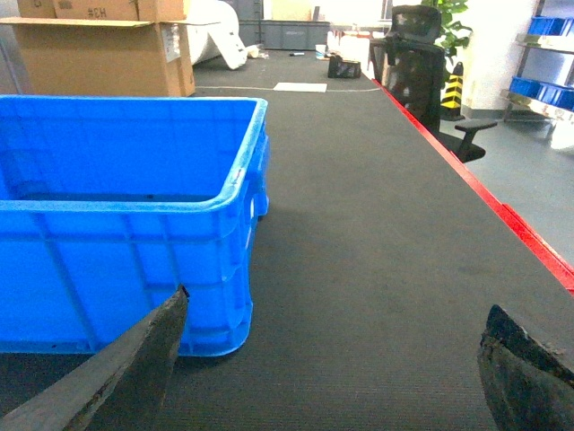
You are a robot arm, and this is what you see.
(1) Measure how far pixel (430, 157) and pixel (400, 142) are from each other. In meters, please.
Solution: ~0.119 m
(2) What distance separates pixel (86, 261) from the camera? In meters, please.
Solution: ~0.283 m
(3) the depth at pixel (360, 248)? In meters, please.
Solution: ~0.532 m
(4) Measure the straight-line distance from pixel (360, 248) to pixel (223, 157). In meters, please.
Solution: ~0.254 m
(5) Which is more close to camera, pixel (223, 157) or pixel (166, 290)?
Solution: Pixel (166, 290)
